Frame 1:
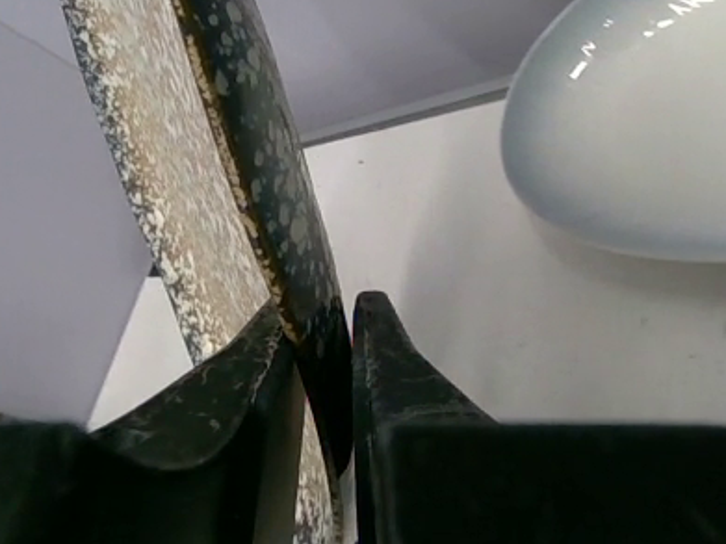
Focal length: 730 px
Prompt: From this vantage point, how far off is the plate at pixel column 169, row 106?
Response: 18.0 cm

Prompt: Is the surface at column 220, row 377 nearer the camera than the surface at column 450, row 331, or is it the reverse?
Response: the surface at column 220, row 377

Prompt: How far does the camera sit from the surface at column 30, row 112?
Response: 66.7 cm

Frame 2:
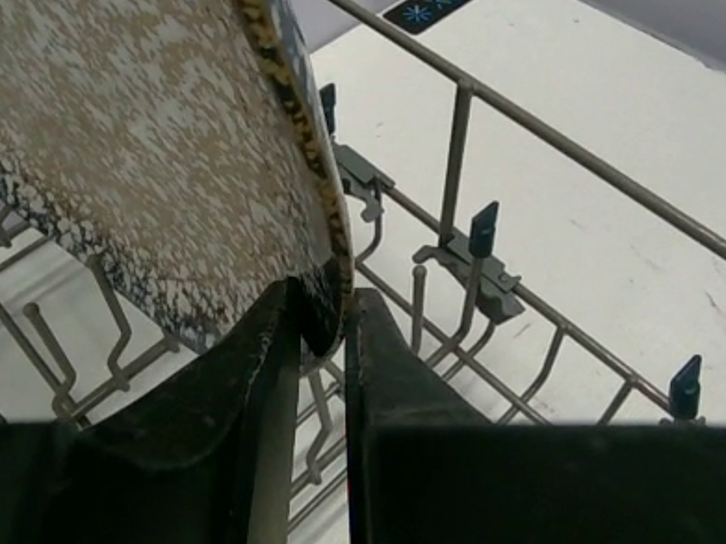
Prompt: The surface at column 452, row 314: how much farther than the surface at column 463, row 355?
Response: 5.4 cm

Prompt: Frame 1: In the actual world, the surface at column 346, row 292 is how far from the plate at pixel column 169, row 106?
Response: 32.2 cm

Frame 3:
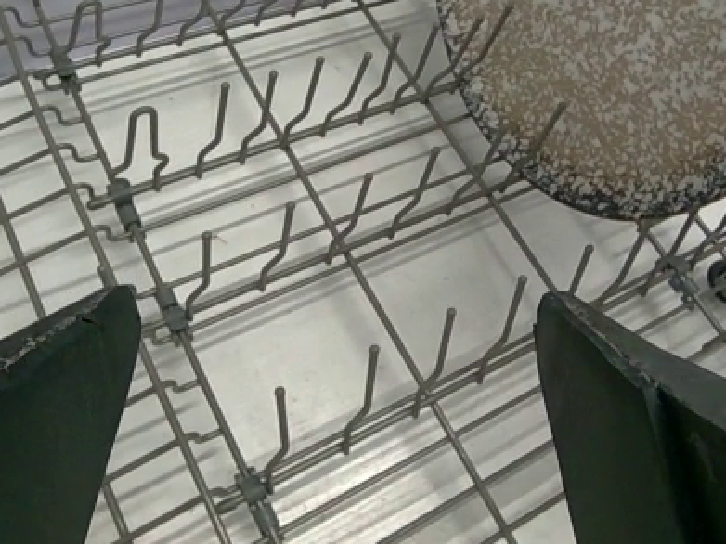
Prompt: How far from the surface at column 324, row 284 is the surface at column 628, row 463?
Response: 36.7 cm

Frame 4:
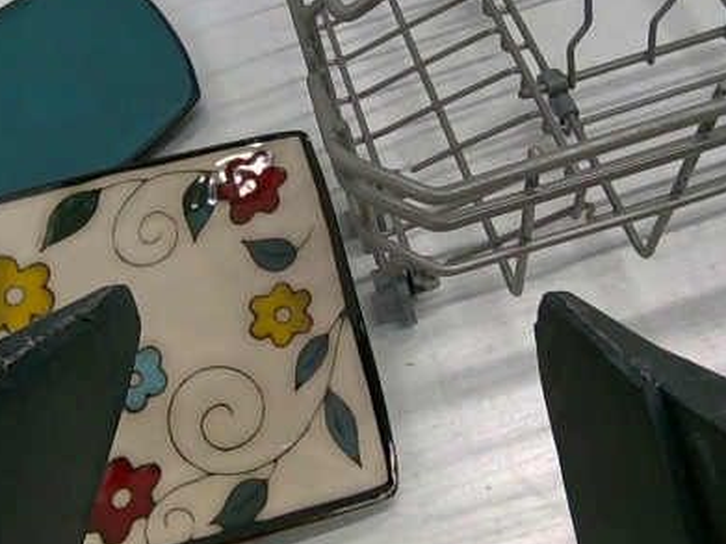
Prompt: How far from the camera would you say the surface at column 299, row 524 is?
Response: 31.9 cm

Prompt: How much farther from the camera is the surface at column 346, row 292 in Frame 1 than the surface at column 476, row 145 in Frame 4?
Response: 9.1 cm

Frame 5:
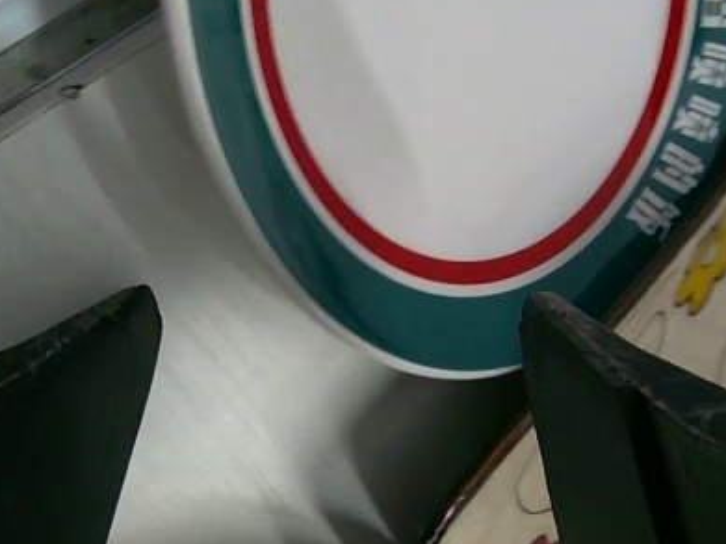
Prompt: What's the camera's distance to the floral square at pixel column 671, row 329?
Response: 25.0 cm

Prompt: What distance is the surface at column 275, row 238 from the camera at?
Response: 13.9 cm

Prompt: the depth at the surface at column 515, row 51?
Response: 19.5 cm

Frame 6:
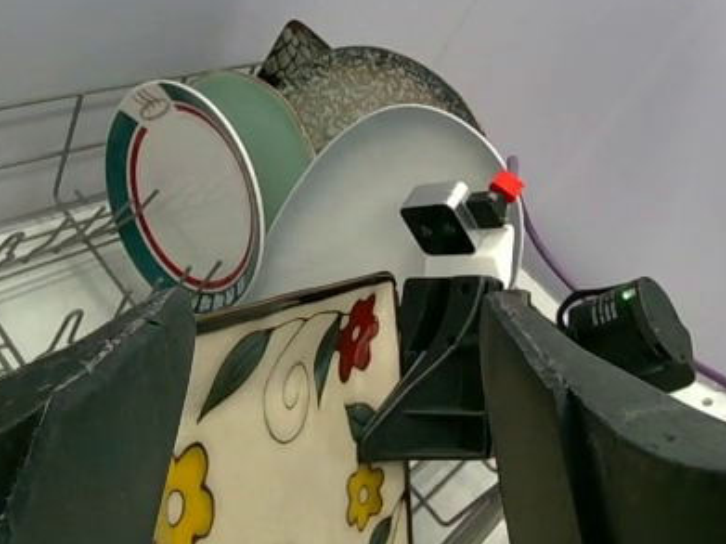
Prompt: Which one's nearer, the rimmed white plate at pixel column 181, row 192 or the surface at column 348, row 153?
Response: the surface at column 348, row 153

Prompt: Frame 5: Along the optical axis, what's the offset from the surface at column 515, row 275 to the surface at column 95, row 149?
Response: -6.8 cm

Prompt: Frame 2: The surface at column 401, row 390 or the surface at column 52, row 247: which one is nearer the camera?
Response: the surface at column 401, row 390

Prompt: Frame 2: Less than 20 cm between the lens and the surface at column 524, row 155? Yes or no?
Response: no

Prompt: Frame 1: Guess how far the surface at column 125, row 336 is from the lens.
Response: 71.1 cm

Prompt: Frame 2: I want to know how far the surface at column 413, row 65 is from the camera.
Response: 47.1 cm

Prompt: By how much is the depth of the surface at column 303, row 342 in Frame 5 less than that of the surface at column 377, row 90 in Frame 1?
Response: 40.5 cm

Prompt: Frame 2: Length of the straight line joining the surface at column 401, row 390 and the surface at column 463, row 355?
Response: 22.1 cm

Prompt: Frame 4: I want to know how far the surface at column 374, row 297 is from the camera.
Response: 38.0 cm

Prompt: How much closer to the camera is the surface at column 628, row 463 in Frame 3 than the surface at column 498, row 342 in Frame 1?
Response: 29.0 cm

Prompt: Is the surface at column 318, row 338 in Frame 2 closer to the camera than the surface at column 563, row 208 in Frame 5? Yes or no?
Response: yes

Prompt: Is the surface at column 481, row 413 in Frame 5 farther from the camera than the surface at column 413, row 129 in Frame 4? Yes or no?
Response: no

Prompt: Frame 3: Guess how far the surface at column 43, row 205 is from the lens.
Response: 44.2 cm

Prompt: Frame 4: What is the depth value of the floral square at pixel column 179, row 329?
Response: 37.2 cm

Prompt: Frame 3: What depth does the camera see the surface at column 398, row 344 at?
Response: 43.2 cm

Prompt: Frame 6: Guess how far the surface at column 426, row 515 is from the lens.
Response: 67.6 cm

